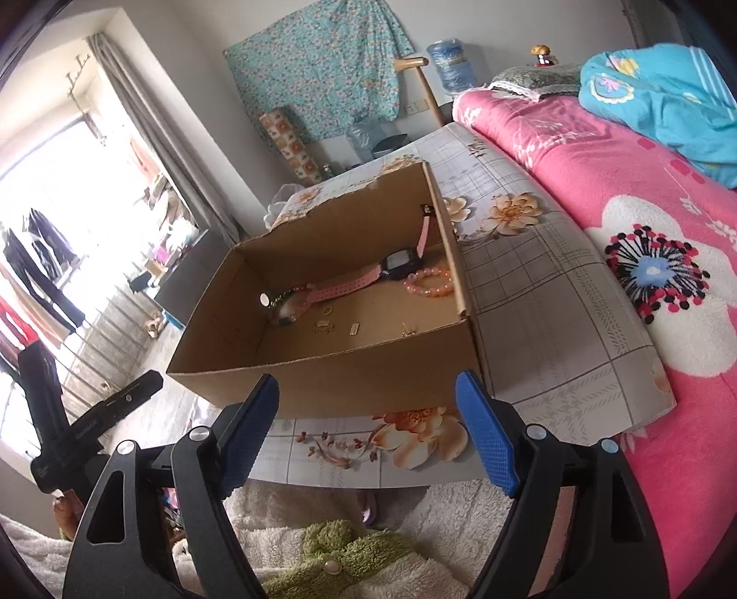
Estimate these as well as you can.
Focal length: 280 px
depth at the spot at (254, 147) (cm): 182
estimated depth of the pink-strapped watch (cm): 37
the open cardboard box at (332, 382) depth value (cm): 19
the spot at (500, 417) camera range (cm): 8
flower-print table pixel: (544, 295)
